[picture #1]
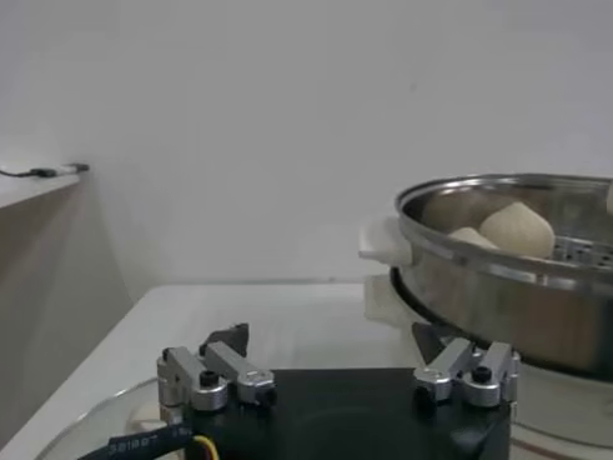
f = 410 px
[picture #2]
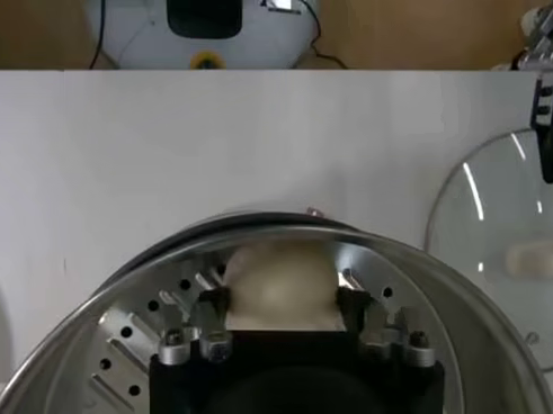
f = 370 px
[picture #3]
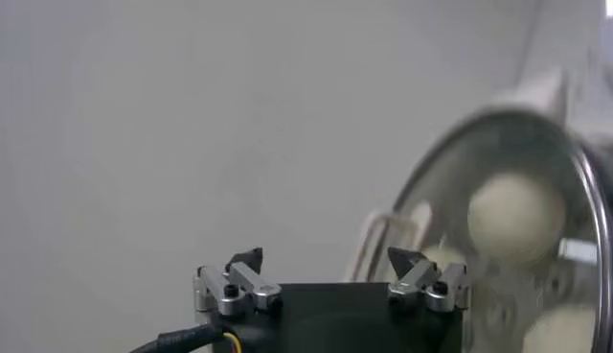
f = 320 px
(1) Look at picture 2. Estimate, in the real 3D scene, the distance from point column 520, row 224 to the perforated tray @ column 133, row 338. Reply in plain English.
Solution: It comes to 17.4 in.
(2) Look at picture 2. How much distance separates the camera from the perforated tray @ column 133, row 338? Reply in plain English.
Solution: 9.8 in from the camera.
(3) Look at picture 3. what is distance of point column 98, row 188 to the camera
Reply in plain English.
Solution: 21.2 in or so.
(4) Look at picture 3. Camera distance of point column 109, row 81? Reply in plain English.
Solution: That's 21.3 in.
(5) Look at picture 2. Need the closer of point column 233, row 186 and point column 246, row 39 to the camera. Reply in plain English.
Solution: Point column 233, row 186, it seems.
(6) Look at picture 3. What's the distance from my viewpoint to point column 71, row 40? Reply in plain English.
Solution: I'd say 21.1 in.
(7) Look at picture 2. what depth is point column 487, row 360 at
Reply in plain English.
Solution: Roughly 8.9 in from the viewpoint.
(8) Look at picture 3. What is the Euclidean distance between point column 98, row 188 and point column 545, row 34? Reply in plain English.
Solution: Estimated: 31.7 in.
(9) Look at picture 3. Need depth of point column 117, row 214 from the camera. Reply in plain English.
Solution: 21.3 in, roughly.
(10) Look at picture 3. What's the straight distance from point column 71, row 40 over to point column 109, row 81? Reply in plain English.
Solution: Roughly 3.7 in in a straight line.
